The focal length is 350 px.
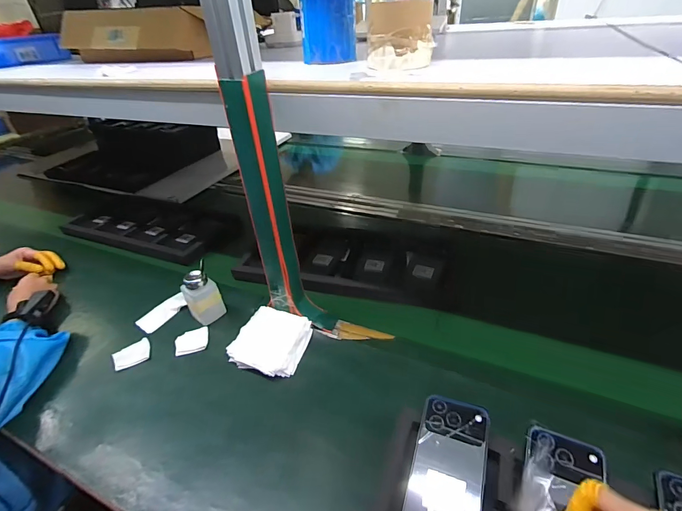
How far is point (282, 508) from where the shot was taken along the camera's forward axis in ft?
1.42

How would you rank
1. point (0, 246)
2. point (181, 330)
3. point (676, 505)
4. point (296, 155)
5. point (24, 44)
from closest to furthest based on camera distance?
point (676, 505), point (181, 330), point (0, 246), point (24, 44), point (296, 155)

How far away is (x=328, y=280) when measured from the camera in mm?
738

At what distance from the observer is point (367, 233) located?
910 mm

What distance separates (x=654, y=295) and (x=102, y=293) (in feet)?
3.99

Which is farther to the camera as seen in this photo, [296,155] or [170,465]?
[296,155]

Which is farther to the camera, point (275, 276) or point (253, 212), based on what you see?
point (275, 276)

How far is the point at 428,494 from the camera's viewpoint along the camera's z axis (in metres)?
0.38

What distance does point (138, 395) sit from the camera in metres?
0.56

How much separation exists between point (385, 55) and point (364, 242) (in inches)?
18.50

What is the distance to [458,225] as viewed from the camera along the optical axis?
0.90m

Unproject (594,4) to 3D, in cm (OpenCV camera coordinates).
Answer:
(138.2, -137.1, 191.3)

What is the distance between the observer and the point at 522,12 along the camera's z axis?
2.08 m

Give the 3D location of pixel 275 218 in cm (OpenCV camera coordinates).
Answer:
(-10.0, -5.6, 53.2)

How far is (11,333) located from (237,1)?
2.119ft

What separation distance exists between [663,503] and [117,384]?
0.72 m

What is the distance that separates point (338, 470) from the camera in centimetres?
46.7

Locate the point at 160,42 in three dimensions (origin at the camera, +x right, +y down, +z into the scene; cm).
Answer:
(-38.2, -45.2, 74.4)

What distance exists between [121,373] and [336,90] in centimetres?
56.8

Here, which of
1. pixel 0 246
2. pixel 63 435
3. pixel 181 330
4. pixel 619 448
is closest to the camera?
pixel 619 448

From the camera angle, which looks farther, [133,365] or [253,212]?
[133,365]

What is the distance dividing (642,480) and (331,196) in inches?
35.01

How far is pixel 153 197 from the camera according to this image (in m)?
1.14
